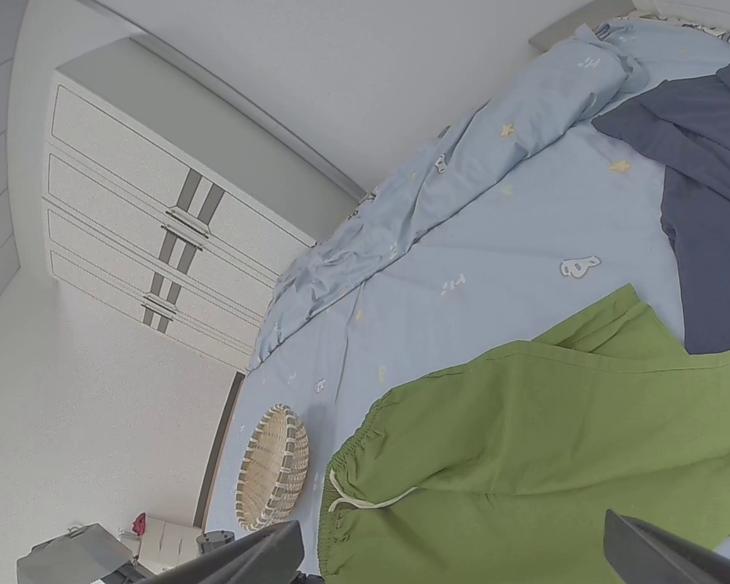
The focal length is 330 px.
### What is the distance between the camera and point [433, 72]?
About 1.38 m.

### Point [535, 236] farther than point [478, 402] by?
About 0.12 m.

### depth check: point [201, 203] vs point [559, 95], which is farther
Point [201, 203].

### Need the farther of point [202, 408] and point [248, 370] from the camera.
Point [202, 408].

